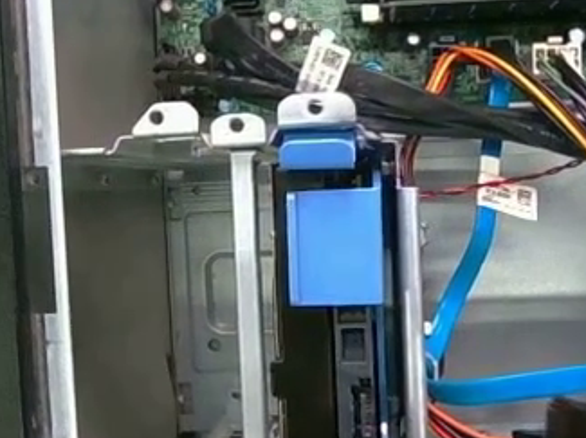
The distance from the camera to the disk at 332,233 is 161 millimetres.
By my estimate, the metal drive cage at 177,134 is 166 millimetres from the camera.
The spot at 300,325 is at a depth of 168 millimetres.
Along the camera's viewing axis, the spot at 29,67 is 157 millimetres out.
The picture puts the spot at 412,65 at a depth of 294 millimetres.
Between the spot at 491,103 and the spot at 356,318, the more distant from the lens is the spot at 491,103.
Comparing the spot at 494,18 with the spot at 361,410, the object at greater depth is the spot at 494,18.
